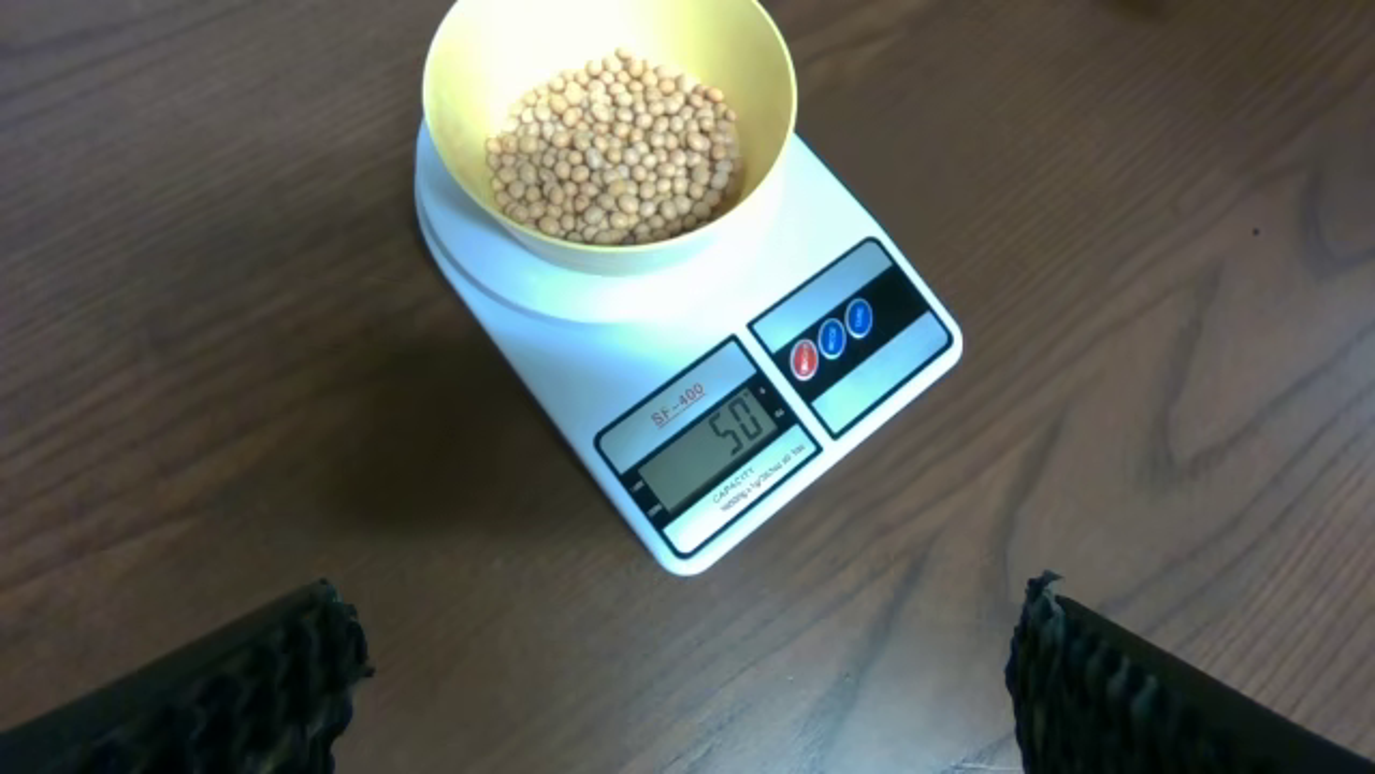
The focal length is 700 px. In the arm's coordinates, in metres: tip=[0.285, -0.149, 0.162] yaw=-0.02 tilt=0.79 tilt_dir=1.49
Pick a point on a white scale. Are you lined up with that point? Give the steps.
White scale: pixel (718, 368)
Spot straight below the gripper: (658, 630)
Error right in the picture ≈ 0.019 m
Error up in the picture ≈ 0.092 m
Picture right, in the arm's axes = (cos(yaw), sin(yaw)) = (cos(-0.02), sin(-0.02)) = (1.000, -0.020)
Picture up, in the arm's axes = (-sin(yaw), cos(yaw)) = (0.020, 1.000)
Move = error right × picture right + error up × picture up = 0.019 × (1.000, -0.020) + 0.092 × (0.020, 1.000) = (0.021, 0.092) m
New position = tip + move = (0.285, -0.149) + (0.021, 0.092) = (0.306, -0.057) m
Distance to move = √(0.021² + 0.092²) = 0.094 m
Lined up (within 0.02 m)? 0.094 ≥ 0.02, so no
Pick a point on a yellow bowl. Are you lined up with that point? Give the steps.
Yellow bowl: pixel (508, 41)
Spot straight below the gripper: (658, 630)
Error right in the picture ≈ -0.061 m
Error up in the picture ≈ 0.195 m
Picture right, in the arm's axes = (cos(yaw), sin(yaw)) = (cos(-0.02), sin(-0.02)) = (1.000, -0.020)
Picture up, in the arm's axes = (-sin(yaw), cos(yaw)) = (0.020, 1.000)
Move = error right × picture right + error up × picture up = -0.061 × (1.000, -0.020) + 0.195 × (0.020, 1.000) = (-0.057, 0.196) m
New position = tip + move = (0.285, -0.149) + (-0.057, 0.196) = (0.228, 0.047) m
Distance to move = √((-0.057)² + 0.196²) = 0.204 m
Lined up (within 0.02 m)? 0.204 ≥ 0.02, so no
